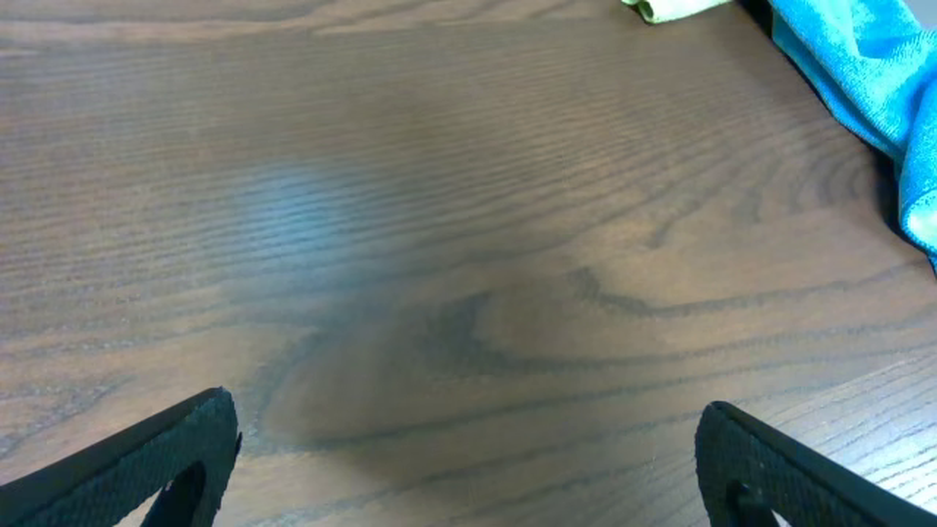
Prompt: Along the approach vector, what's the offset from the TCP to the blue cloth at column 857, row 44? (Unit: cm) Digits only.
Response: 29

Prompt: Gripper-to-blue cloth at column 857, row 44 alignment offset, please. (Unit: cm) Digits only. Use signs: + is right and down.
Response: 27, -7

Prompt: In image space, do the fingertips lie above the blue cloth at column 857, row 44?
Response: no

